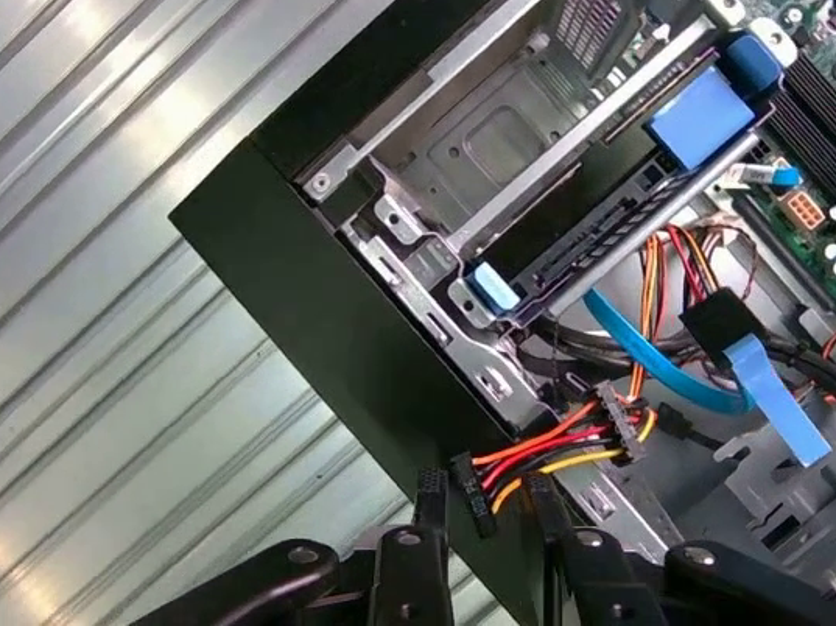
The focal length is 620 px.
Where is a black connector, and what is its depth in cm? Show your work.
Pixel: (463, 469)
Edge pixels: (458, 457), (490, 536)
Span in the image = √((490 − 458)² + (536 − 457)²) = 85 px
Real span ≈ 2.3 cm
Depth = focal length × real span / span in the image = 620 × 2.3 / 85 = 16.8 cm
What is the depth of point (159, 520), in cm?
37.7
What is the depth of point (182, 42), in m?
0.367
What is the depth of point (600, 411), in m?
0.183
